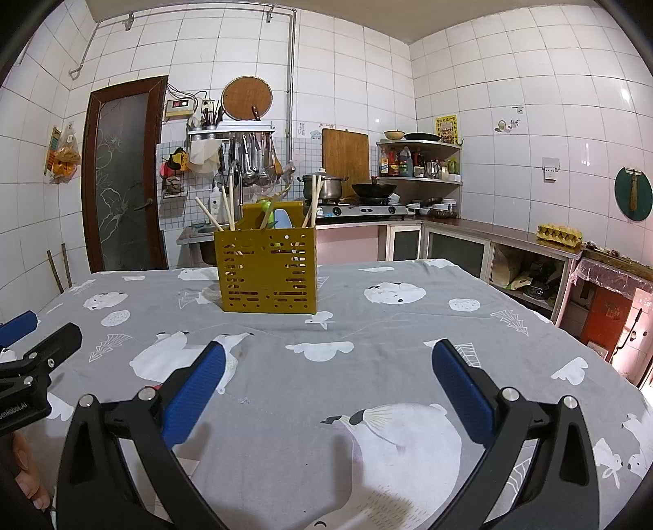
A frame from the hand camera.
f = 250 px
[request] How far away does point [172, 309] sit from the point where this was shot? No need to be exact. Tell me briefly.
[reply] Seen from the camera, point [172, 309] lies at a depth of 0.4 meters.
[request] I'd like the distance from the camera to point [390, 175]. No need to be exact. Tell me briefly.
[reply] The range from the camera to point [390, 175] is 2.0 meters.
[request] Judging by depth only, is point [304, 58] nearer to the viewer than point [126, 160]? Reply YES or NO.
[reply] NO
